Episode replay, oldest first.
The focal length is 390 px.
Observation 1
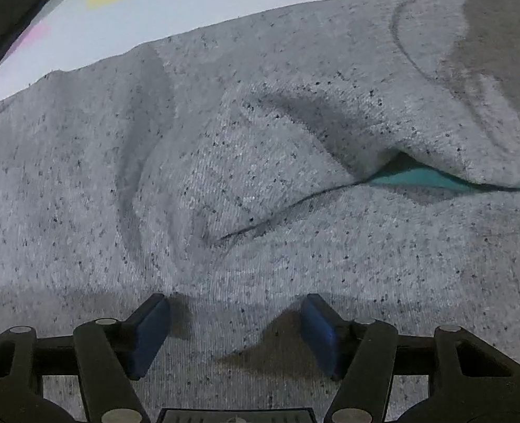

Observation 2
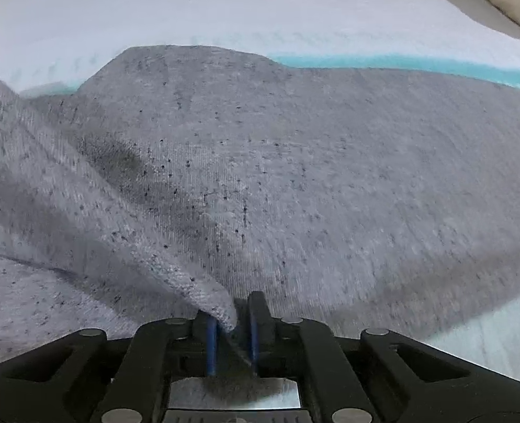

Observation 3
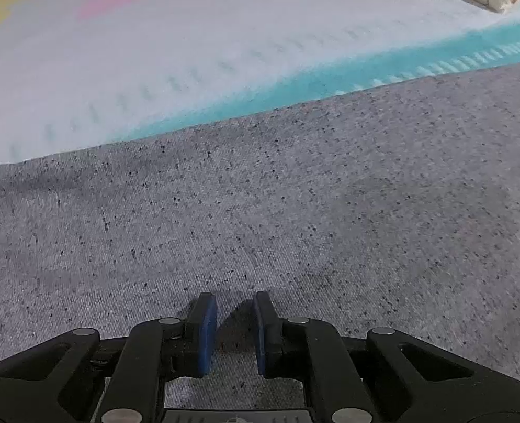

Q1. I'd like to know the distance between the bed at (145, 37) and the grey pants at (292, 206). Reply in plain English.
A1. I'd say 23.0 cm.

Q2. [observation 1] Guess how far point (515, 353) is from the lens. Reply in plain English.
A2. Looks like 12.7 cm.

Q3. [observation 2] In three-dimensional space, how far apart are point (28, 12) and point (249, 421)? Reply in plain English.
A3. I'd say 48.4 cm.

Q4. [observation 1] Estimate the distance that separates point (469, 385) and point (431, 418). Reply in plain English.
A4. About 1.5 cm, straight-line.

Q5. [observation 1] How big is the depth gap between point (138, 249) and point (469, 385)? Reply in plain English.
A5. 8.3 cm, approximately.

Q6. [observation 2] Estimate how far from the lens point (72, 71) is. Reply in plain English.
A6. Roughly 28.0 cm from the viewpoint.

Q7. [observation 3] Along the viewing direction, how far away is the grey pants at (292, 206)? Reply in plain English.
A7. About 17.8 cm.

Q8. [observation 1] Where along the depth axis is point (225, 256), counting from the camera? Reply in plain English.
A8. Looks like 14.6 cm.

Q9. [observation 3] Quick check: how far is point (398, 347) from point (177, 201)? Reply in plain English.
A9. I'd say 12.5 cm.

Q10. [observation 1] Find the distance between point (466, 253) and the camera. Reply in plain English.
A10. It's roughly 14.5 cm from the lens.

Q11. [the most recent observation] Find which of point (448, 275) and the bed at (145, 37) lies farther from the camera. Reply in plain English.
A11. It's the bed at (145, 37).

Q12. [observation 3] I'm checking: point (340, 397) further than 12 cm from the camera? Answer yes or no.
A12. no

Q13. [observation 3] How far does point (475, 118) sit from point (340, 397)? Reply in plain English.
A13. approx 21.0 cm

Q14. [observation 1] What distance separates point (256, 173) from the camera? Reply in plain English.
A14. 14.2 cm from the camera.

